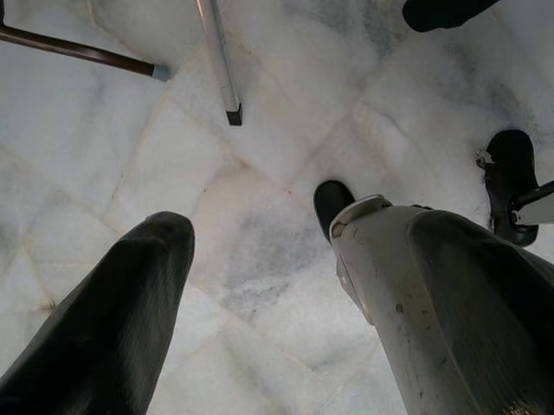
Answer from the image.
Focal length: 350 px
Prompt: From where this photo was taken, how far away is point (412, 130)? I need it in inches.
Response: 23.1 inches.

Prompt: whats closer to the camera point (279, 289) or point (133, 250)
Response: Point (133, 250).

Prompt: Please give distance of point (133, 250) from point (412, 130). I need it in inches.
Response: 23.3 inches.

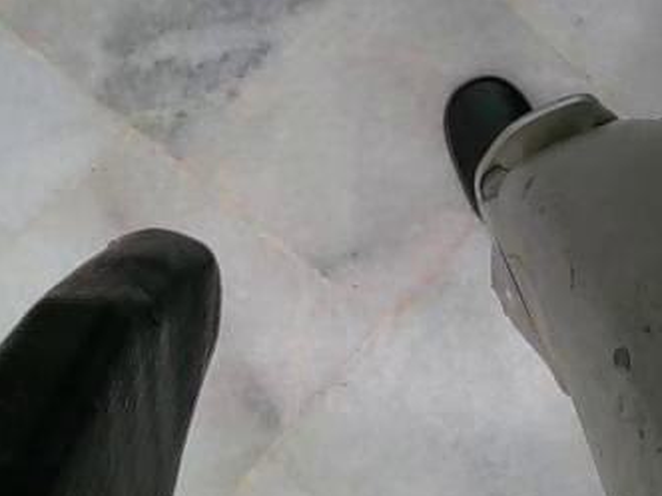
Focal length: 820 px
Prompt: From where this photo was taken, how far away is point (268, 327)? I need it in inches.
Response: 25.6 inches.

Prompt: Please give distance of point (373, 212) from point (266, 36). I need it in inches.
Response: 6.0 inches.

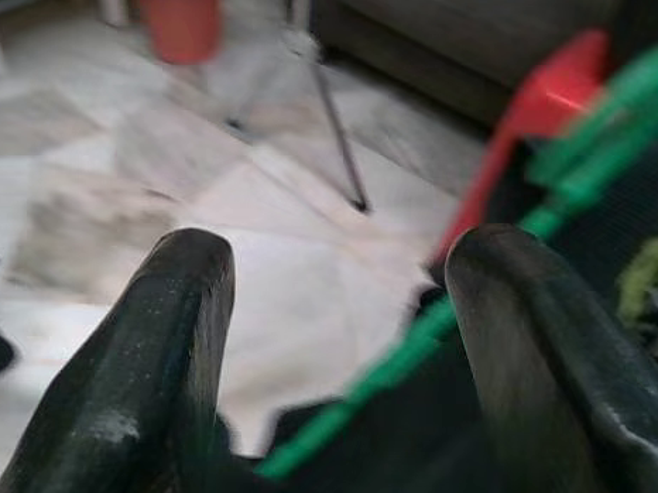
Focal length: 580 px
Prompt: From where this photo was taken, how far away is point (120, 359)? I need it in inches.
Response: 2.4 inches.

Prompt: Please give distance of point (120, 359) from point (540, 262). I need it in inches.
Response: 2.3 inches.

